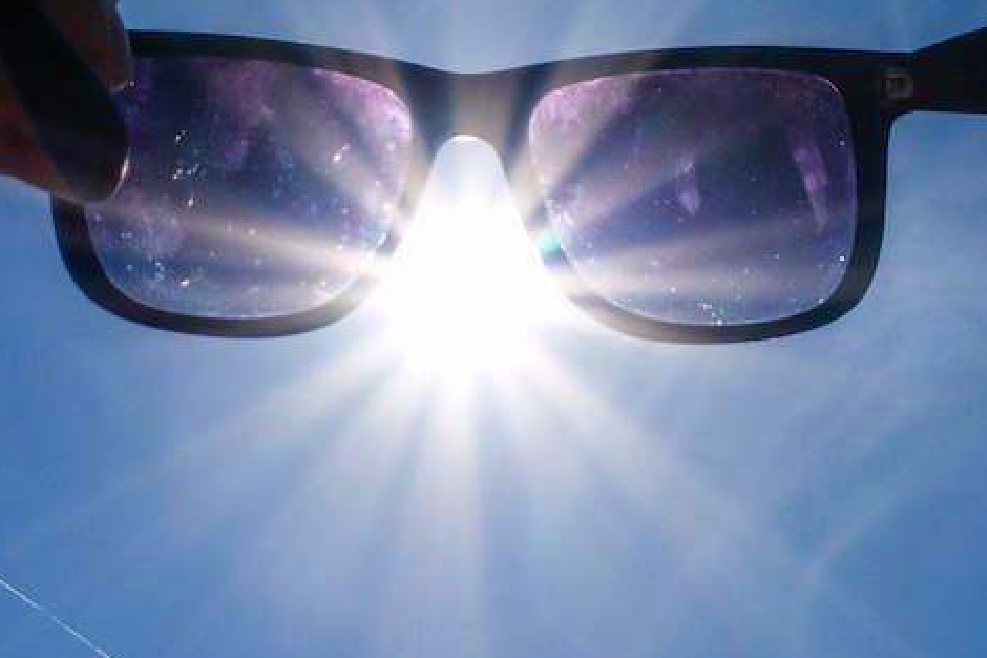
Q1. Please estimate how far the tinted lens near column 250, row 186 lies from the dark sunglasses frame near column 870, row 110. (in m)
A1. 0.11 meters

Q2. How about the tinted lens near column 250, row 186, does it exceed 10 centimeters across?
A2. No

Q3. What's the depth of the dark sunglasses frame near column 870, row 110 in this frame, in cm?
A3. 25 centimeters

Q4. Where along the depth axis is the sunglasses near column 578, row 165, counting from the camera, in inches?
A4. 11 inches

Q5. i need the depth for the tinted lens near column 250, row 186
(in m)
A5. 0.26 meters

